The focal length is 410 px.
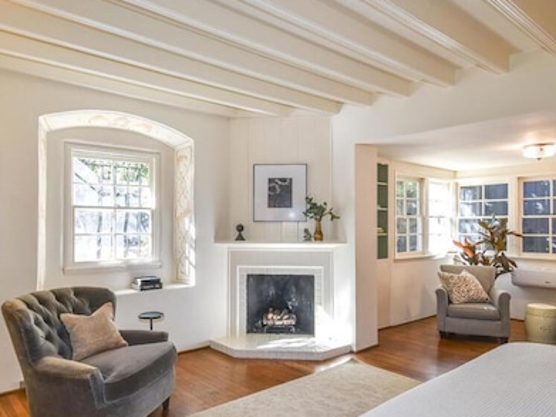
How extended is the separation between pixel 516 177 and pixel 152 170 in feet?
16.9

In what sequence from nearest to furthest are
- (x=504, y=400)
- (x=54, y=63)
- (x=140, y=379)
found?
(x=504, y=400) → (x=140, y=379) → (x=54, y=63)

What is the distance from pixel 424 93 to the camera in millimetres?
3952

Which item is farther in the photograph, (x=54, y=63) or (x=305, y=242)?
(x=305, y=242)

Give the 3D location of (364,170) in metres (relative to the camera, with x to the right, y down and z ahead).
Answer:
(0.94, -0.42, 4.64)

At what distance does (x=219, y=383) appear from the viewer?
351cm

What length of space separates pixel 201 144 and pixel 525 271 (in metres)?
4.73

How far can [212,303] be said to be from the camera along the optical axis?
4.55m

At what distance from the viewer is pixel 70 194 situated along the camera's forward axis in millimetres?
3893

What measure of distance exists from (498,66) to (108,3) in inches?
110

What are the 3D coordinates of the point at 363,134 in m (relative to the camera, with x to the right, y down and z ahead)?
(0.89, -0.78, 4.47)

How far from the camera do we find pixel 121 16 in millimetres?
2475

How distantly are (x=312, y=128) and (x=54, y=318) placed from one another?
325cm

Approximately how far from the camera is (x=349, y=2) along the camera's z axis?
248 cm

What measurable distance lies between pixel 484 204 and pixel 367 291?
3.14 m

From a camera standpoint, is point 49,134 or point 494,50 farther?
point 49,134

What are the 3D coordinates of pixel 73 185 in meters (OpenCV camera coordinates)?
(-2.00, -0.22, 3.92)

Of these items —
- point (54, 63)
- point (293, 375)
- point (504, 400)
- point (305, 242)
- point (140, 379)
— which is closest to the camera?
point (504, 400)

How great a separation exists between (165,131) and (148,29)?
5.89ft

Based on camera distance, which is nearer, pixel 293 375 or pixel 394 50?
pixel 394 50

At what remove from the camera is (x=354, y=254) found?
14.7 feet

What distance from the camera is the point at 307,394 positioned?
328 centimetres

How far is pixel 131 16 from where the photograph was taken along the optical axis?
8.25 feet
